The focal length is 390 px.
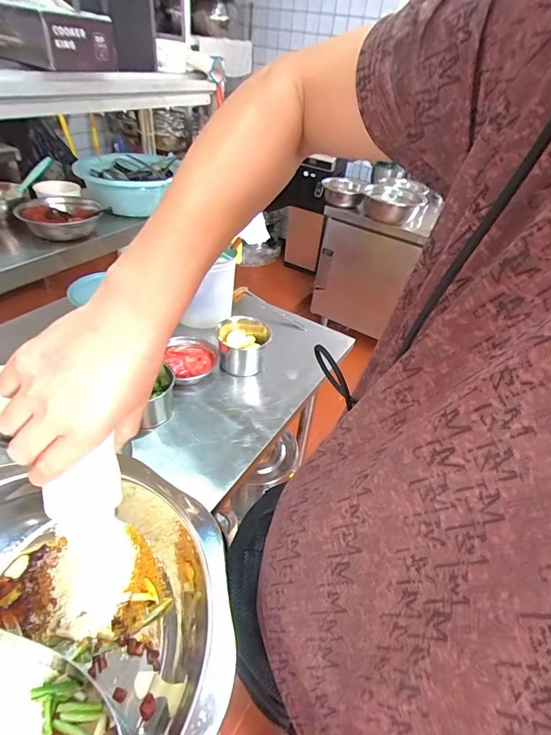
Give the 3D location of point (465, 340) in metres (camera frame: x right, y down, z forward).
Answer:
(0.113, -0.016, 0.233)

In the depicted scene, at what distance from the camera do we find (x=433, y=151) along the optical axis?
28.5 centimetres

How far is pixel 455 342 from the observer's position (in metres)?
0.238

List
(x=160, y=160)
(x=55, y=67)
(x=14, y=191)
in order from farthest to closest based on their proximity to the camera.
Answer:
1. (x=160, y=160)
2. (x=14, y=191)
3. (x=55, y=67)

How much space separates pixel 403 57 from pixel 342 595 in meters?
0.376

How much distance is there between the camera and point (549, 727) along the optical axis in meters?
0.147

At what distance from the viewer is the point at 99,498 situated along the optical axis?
0.481 meters

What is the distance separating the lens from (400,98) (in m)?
0.274

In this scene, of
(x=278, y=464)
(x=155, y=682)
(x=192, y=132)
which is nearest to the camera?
(x=155, y=682)

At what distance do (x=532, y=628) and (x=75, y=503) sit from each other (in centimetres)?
47.4

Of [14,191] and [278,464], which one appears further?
[278,464]

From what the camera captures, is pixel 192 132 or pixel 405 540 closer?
pixel 405 540

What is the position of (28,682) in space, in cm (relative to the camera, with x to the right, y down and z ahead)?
(-22.9, 29.2, 36.5)

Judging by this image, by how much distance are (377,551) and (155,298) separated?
0.772 ft

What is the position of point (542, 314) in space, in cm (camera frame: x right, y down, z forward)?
(13.3, -2.7, 19.7)

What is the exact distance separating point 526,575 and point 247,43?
2.926 metres

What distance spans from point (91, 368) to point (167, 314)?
0.218ft

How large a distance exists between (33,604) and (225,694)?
236mm

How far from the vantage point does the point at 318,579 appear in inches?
11.87

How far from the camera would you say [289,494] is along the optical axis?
1.291 feet

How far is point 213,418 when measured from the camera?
0.855 metres

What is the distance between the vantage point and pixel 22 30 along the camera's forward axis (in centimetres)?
58.1

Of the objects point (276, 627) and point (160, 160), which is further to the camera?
point (160, 160)
